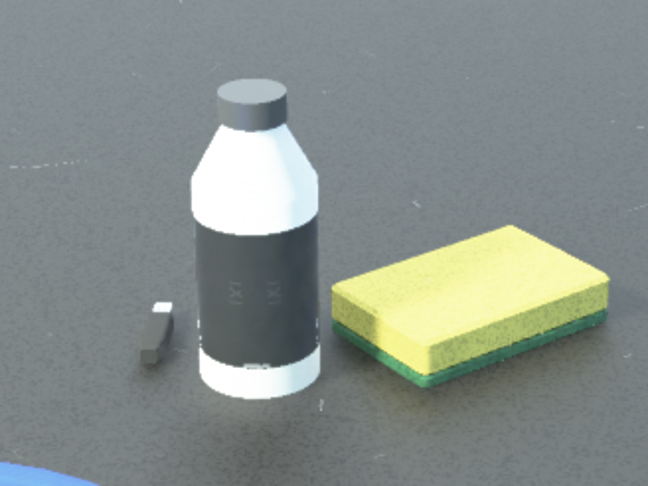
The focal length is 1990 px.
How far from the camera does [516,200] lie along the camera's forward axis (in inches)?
42.79

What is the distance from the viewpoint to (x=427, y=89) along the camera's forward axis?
123.9 cm

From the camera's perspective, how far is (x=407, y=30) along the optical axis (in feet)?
4.394

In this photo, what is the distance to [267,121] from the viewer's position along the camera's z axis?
2.797ft

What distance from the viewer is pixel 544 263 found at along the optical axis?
95.9 cm
